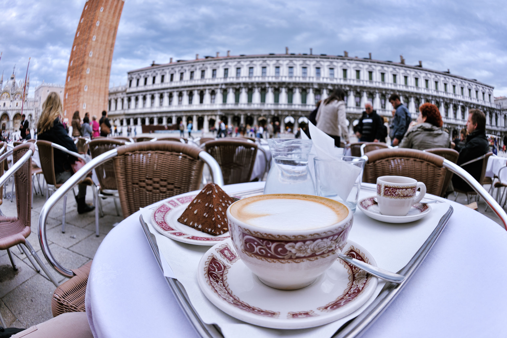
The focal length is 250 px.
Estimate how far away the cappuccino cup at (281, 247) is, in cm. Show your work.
Opposite edges: (227, 223), (352, 223)
Real span across the line of sight ≈ 12.2 cm
Apparent span = 352 - 227 = 125 px
Distance from the camera = focal length * real span / apparent span = 250 * 12.2 / 125 = 24.4 cm
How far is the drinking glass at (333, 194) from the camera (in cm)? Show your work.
Opposite edges: (353, 156), (353, 213)
Real span across the line of sight ≈ 12.2 cm
Apparent span = 213 - 156 = 57 px
Distance from the camera = focal length * real span / apparent span = 250 * 12.2 / 57 = 53.5 cm
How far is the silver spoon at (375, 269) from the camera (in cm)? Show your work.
Opposite edges: (338, 257), (403, 280)
Real span across the line of sight ≈ 7.0 cm
Apparent span = sqrt((403 - 338)^2 + (280 - 257)^2) = 69 px
Distance from the camera = focal length * real span / apparent span = 250 * 7.0 / 69 = 25.4 cm
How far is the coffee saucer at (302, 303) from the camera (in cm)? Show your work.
Opposite edges: (198, 281), (377, 284)
Real span across the line of sight ≈ 18.0 cm
Apparent span = sqrt((377 - 198)^2 + (284 - 281)^2) = 179 px
Distance from the camera = focal length * real span / apparent span = 250 * 18.0 / 179 = 25.1 cm
